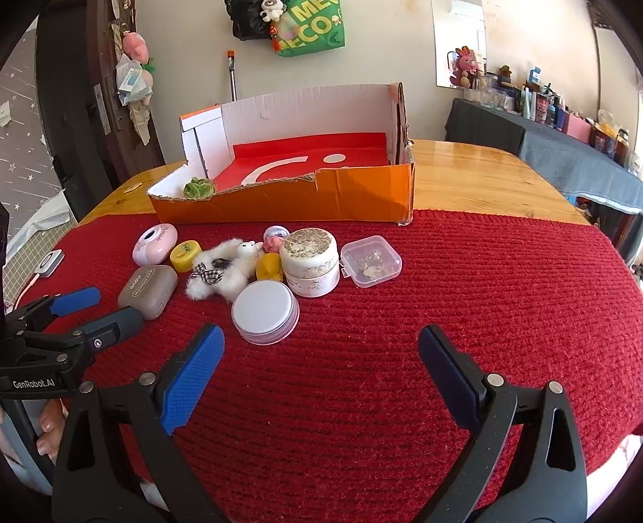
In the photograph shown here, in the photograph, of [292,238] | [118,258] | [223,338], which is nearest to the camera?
[223,338]

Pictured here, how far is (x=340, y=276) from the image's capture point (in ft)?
0.547

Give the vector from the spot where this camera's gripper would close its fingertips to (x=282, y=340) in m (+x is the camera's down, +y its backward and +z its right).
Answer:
(0.011, -0.005, -0.022)

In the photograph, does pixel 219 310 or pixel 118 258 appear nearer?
pixel 219 310

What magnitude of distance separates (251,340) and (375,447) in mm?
88

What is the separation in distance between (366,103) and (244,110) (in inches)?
7.75

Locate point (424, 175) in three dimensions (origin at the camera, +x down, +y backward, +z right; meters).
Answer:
(-0.106, -0.294, 0.138)

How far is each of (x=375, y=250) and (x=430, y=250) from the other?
5.0cm

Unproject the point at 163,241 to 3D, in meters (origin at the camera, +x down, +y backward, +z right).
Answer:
(-0.013, -0.197, -0.145)

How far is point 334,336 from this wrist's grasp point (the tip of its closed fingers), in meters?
0.011

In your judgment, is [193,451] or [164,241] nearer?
[193,451]

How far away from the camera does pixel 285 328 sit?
0.132 metres

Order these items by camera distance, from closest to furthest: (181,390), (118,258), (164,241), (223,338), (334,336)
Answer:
(181,390)
(223,338)
(334,336)
(164,241)
(118,258)

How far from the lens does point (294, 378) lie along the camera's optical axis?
115mm

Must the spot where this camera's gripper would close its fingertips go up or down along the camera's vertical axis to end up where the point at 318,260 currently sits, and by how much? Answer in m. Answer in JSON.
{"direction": "up", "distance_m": 0.034}

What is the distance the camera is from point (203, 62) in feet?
3.229

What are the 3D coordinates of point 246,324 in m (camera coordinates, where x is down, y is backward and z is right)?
(0.038, -0.130, -0.040)

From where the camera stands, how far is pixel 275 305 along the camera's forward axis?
0.137 m

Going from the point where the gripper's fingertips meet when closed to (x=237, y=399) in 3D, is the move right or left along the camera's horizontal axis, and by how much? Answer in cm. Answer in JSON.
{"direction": "left", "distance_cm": 4.4}

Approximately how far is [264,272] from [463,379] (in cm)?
13.0

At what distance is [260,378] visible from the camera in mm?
117

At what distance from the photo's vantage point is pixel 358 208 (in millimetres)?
201

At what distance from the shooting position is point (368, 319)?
0.139 meters

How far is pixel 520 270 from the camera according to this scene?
0.482 ft

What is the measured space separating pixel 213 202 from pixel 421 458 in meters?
0.234

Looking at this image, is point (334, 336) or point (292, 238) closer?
point (334, 336)

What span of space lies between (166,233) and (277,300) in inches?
5.77
